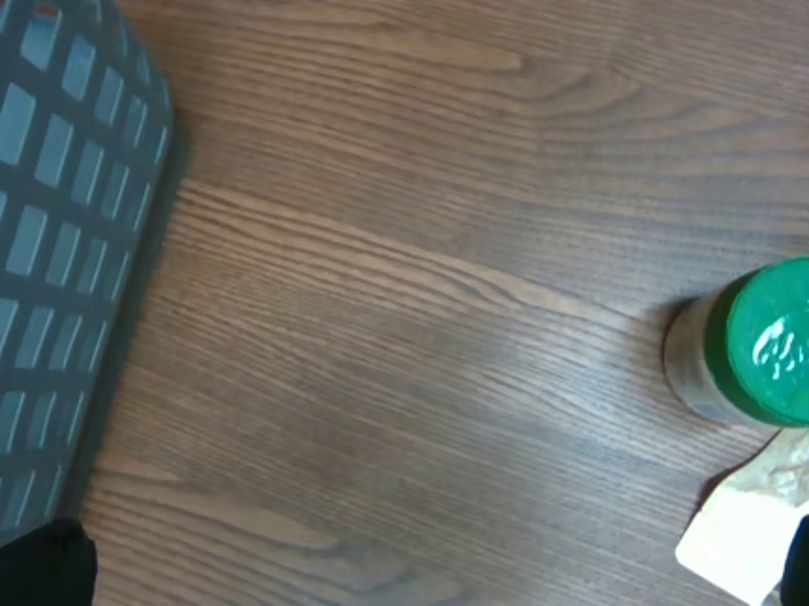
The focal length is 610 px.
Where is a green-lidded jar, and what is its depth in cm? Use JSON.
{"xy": [785, 348], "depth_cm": 22.7}
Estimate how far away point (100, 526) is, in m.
0.336
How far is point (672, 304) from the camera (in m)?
0.316
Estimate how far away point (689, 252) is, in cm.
31.9
